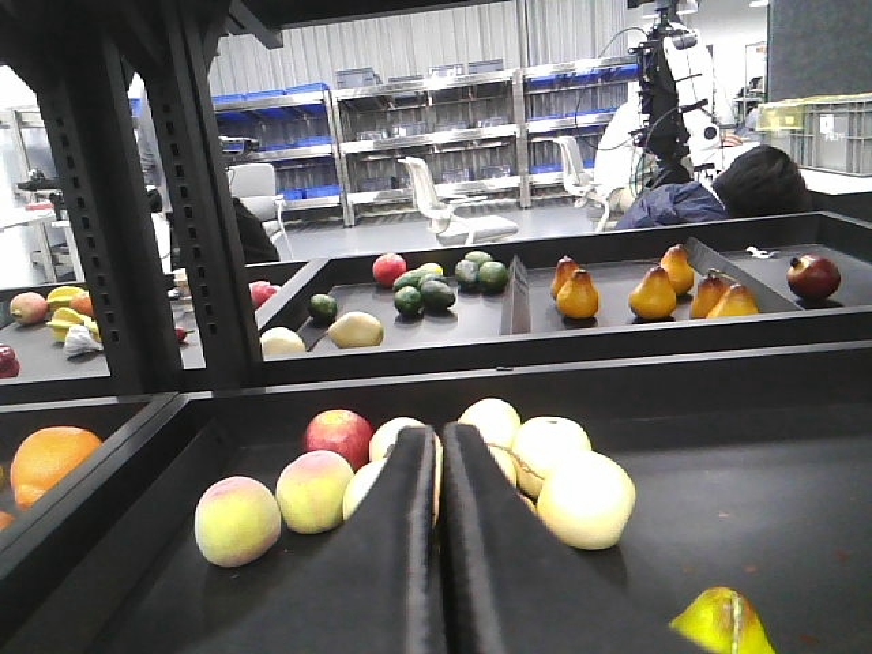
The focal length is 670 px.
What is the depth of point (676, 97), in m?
2.227
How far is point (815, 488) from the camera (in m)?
0.634
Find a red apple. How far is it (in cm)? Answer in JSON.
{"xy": [812, 275], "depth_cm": 110.9}
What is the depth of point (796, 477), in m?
0.655
